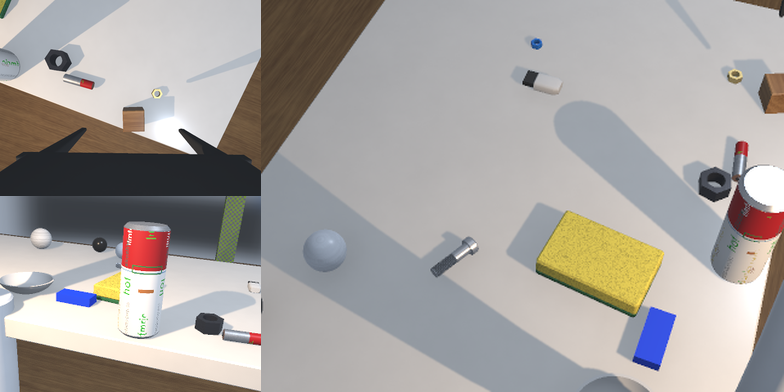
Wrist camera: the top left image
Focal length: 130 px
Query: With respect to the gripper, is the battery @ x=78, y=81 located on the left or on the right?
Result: Left.
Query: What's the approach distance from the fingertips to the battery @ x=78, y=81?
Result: 73 millimeters.
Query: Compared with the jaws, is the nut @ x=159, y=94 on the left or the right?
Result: Right.
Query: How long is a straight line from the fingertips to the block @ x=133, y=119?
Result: 55 millimeters.
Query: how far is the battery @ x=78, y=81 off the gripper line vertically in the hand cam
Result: Up 55 millimeters.
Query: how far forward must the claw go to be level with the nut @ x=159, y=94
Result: 85 millimeters.
